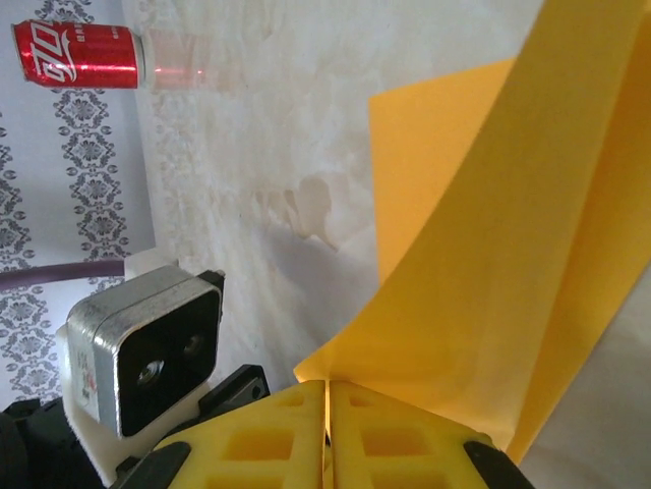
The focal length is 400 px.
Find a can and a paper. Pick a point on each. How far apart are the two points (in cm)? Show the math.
Can: pixel (76, 56), depth: about 40.7 cm
Paper: pixel (509, 255), depth: about 8.0 cm
Offset in the image plane: about 35.5 cm
Depth offset = 40.7 - 8.0 = 32.7 cm
Total distance = sqrt(offset in the image plane^2 + depth offset^2) = sqrt(35.5^2 + 32.7^2) = 48.3 cm
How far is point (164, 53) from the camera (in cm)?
35.1
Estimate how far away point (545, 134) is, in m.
0.07
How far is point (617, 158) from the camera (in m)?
0.06
